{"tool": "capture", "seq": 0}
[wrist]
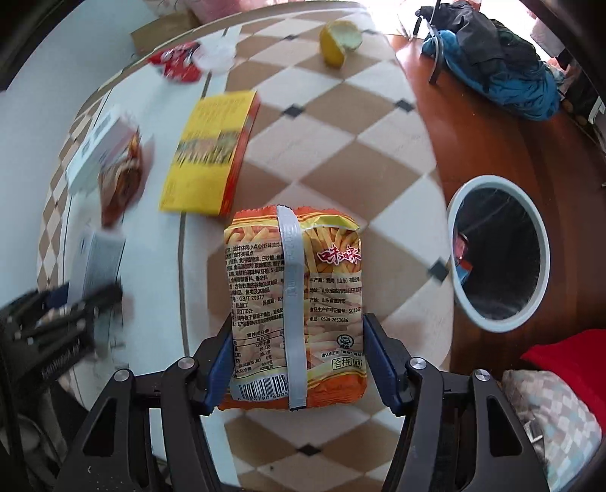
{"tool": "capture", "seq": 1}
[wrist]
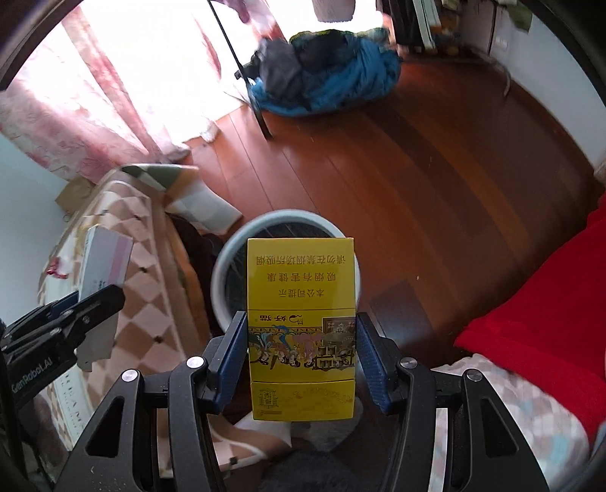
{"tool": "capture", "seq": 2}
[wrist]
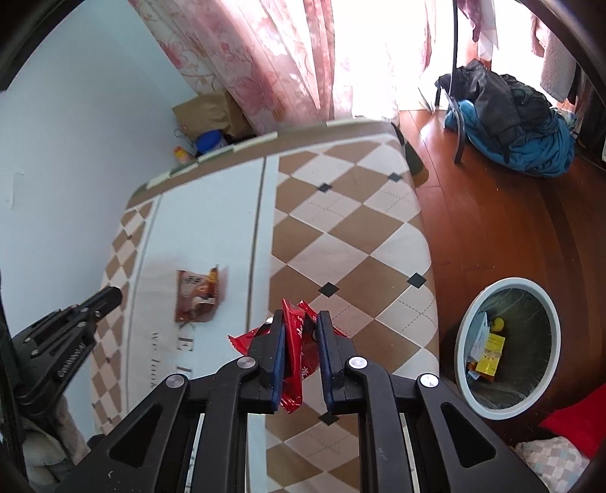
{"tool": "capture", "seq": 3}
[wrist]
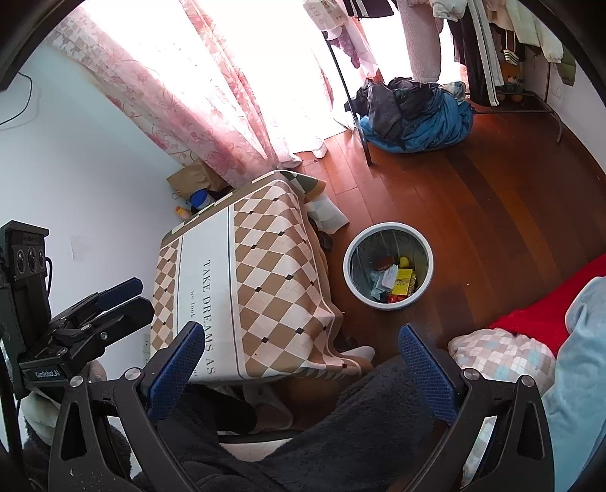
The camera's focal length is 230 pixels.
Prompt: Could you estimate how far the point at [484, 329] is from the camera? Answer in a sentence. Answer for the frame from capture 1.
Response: It's 34.5 centimetres away.

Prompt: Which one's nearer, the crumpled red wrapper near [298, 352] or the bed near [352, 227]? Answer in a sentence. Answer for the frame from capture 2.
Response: The nearer one is the crumpled red wrapper.

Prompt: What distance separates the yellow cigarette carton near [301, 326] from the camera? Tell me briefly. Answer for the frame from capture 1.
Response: 11.3 centimetres, roughly.

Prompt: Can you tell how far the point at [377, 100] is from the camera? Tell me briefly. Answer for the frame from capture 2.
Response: Estimated at 74.8 centimetres.

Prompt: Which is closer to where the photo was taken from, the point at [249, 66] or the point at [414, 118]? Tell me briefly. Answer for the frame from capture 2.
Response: The point at [249, 66], it seems.

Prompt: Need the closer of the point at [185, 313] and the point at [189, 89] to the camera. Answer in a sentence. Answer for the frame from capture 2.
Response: That's the point at [185, 313].

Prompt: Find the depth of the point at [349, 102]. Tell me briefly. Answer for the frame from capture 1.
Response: 73.2 centimetres, roughly.

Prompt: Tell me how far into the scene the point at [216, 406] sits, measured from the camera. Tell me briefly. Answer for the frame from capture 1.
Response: Around 6.3 centimetres.

